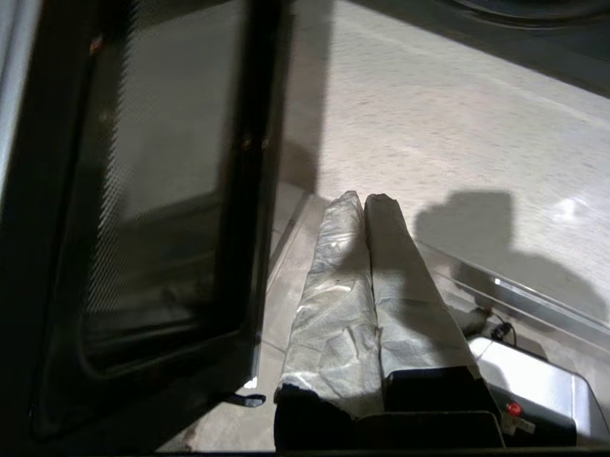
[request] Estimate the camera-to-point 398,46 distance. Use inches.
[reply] Somewhere near 15.9 in.
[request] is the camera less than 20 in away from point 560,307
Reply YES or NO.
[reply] YES
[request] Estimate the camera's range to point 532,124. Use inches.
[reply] Around 14.6 in.
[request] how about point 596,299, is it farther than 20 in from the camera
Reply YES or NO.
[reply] NO
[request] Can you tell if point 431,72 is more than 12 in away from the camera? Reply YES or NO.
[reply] YES
